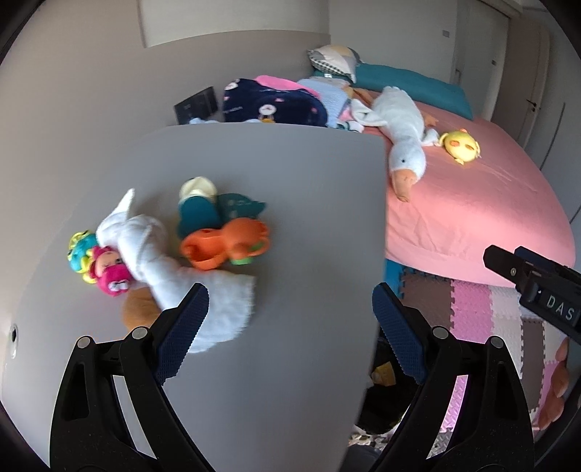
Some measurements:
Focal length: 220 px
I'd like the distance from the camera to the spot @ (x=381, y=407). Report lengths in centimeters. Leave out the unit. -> 52.0
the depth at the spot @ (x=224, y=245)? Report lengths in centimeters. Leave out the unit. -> 17.1
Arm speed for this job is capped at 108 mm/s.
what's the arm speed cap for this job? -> The arm speed is capped at 108 mm/s.
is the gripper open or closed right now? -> Open
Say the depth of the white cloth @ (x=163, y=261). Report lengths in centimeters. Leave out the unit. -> 15.2
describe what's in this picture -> A black gripper reaches over a grey tabletop with a white cloth and some colourful items on it, next to a bed with a stuffed toy lying on it.
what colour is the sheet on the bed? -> Pink
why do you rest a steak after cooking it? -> Resting lets the juices settle back into the meat so fewer run out when you cut it.
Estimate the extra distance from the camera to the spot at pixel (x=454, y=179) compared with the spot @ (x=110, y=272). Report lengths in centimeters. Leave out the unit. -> 55.1
